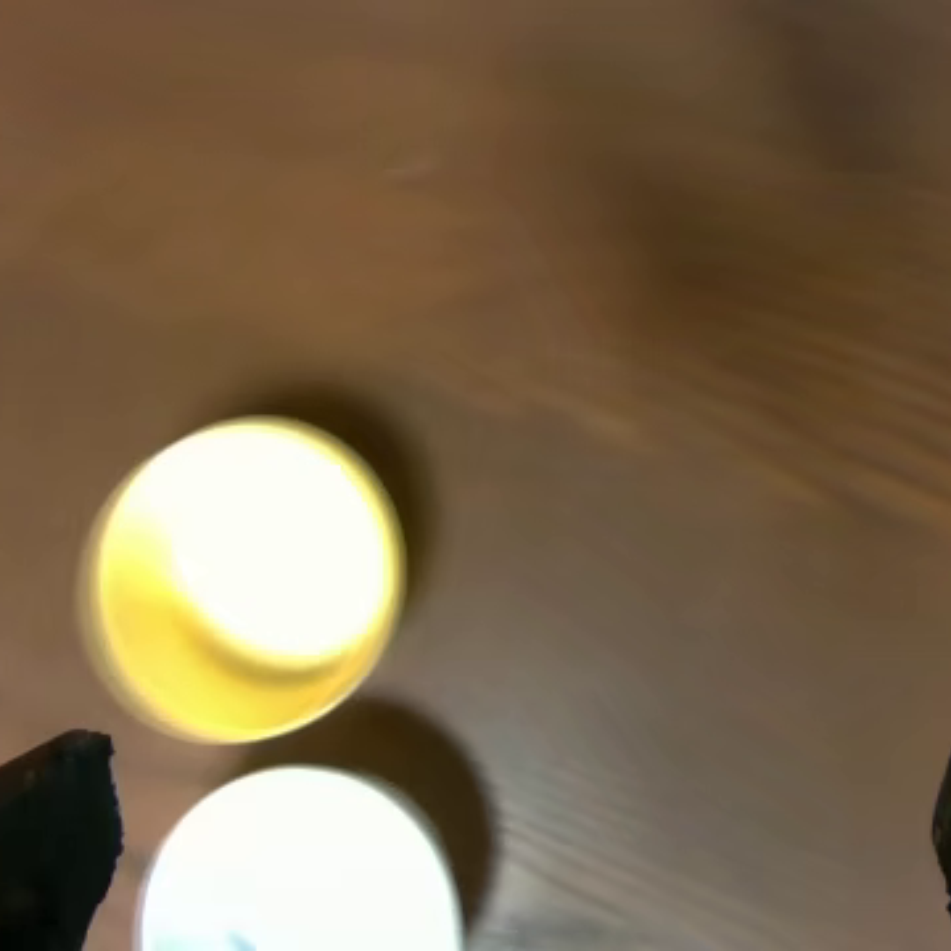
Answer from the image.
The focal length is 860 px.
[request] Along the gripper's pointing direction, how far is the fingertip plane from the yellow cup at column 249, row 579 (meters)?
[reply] ~0.245 meters
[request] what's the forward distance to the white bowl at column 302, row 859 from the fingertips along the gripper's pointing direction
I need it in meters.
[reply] ~0.176 meters
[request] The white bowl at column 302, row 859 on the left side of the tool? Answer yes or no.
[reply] Yes
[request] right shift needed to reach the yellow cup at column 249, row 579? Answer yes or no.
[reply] No
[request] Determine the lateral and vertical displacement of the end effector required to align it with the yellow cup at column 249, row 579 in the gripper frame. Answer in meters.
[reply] Left 0.115 meters, down 0.132 meters
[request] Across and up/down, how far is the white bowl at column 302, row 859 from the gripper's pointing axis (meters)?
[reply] Left 0.087 meters, down 0.225 meters
